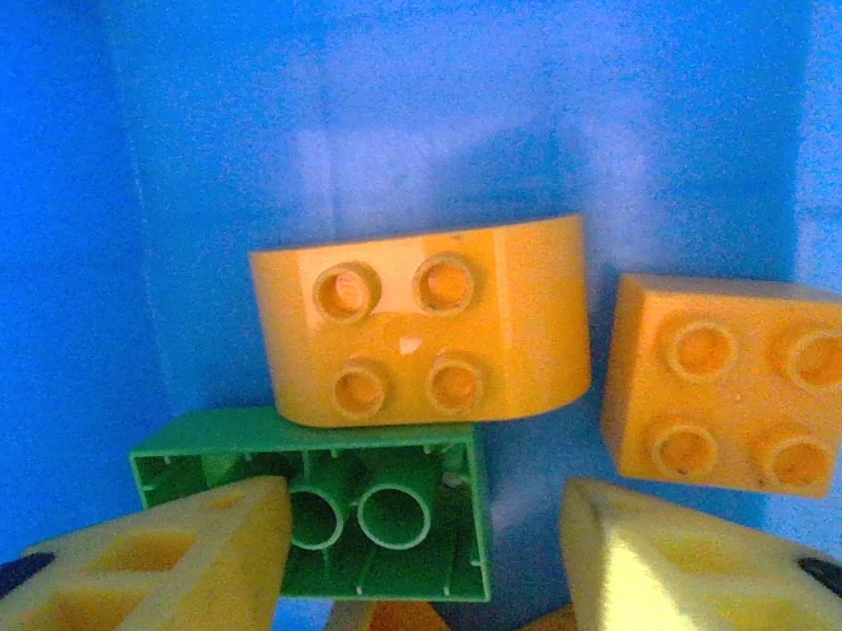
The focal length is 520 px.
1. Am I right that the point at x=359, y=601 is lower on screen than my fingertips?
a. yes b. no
a
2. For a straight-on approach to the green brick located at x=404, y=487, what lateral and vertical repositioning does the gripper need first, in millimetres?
Left: 4 mm and up: 7 mm.
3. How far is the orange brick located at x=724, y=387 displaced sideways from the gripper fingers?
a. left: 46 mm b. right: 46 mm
b
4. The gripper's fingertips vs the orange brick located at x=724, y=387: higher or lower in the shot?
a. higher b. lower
b
